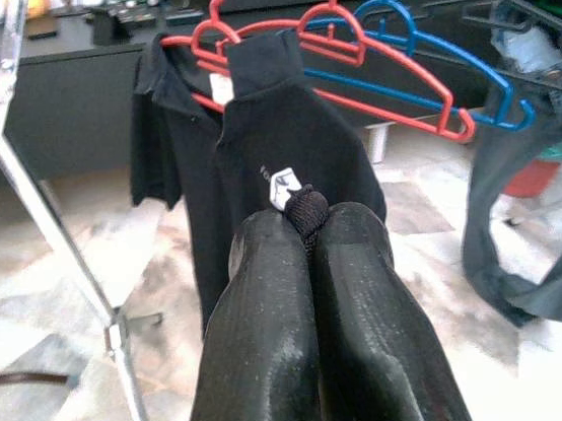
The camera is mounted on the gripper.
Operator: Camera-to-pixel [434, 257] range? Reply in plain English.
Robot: The distance from the camera to pixel [434, 257] is 1206 mm.
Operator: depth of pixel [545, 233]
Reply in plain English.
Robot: The camera sees pixel [545, 233] at a depth of 1267 mm.
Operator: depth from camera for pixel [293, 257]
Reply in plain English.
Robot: Along the camera's viewing axis, pixel [293, 257] is 74 mm out.
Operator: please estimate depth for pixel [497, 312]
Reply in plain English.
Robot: The distance between the camera and pixel [497, 312] comes out to 1059 mm.
